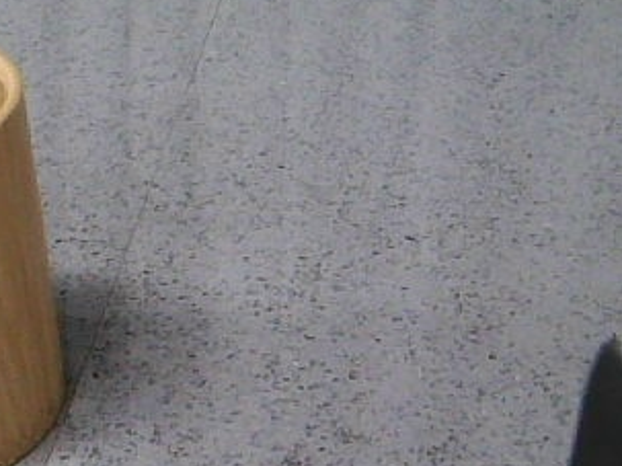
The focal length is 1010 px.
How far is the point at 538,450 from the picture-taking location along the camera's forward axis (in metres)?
0.362

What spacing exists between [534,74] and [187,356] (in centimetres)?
28.3

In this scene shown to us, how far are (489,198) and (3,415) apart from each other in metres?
0.249

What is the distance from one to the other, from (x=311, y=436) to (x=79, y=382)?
89 millimetres

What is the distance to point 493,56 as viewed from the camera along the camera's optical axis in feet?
1.921

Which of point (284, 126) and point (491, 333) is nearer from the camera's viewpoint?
point (491, 333)

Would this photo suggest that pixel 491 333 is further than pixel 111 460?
Yes

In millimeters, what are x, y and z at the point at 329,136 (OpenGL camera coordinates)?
(9, 49, -515)

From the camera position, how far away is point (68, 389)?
37.4cm

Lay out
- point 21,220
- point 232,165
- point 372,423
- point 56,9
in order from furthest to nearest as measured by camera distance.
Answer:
1. point 56,9
2. point 232,165
3. point 372,423
4. point 21,220

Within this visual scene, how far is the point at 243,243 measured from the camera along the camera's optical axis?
445 millimetres

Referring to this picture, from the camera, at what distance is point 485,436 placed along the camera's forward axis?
366mm

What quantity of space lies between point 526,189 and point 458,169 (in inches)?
1.31

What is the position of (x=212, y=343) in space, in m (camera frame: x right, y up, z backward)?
(-0.039, -0.043, -0.396)

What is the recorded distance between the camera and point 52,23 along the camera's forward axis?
60.3cm

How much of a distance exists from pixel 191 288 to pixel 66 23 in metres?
0.258

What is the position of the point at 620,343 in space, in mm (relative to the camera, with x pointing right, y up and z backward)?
(119, -42, -406)

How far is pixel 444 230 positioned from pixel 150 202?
135 mm

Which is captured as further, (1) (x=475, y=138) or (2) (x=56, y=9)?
(2) (x=56, y=9)

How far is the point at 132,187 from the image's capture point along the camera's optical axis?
47.4cm

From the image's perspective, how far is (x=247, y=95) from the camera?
545 millimetres

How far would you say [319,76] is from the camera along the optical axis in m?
0.563

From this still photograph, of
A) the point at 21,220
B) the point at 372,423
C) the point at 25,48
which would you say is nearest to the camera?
the point at 21,220
